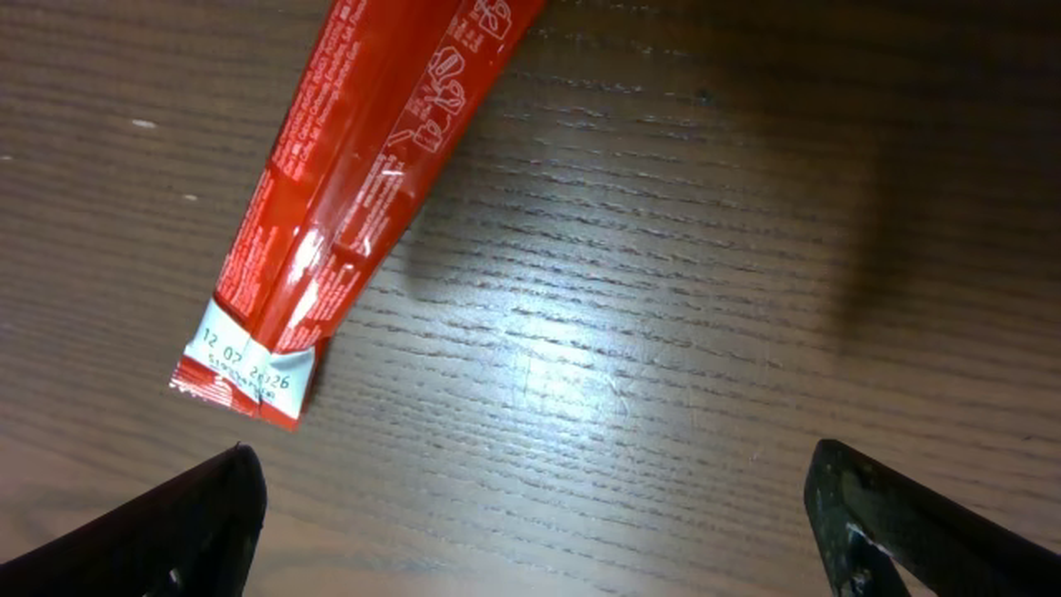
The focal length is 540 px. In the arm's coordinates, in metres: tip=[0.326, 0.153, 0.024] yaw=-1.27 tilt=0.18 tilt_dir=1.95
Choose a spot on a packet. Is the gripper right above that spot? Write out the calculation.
Packet: pixel (410, 55)
Going straight down, the gripper lands at: (553, 377)
Offset right in the picture ≈ -0.025 m
Offset up in the picture ≈ 0.069 m
Picture right, in the arm's axes = (cos(yaw), sin(yaw)) = (cos(-1.27), sin(-1.27)) = (0.296, -0.955)
Picture up, in the arm's axes = (-sin(yaw), cos(yaw)) = (0.955, 0.296)
Move = offset right × picture right + offset up × picture up = -0.025 × (0.296, -0.955) + 0.069 × (0.955, 0.296) = (0.058, 0.044) m
Target = tip + move = (0.326, 0.153) + (0.058, 0.044) = (0.384, 0.197) m
Distance to move = √(0.058² + 0.044²) = 0.073 m
Lined up (within 0.02 m)? 0.073 ≥ 0.02, so no
